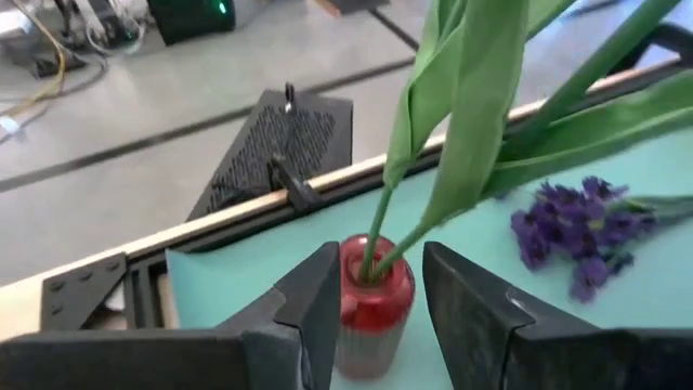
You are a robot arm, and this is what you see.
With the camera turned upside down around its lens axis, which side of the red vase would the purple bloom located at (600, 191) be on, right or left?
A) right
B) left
B
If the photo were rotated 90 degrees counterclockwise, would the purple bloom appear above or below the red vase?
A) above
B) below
A
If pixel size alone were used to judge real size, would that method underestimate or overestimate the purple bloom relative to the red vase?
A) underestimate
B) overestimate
A
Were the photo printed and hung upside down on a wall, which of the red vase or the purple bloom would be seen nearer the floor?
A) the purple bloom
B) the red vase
A
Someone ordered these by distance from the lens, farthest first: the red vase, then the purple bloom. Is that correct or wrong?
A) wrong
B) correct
A
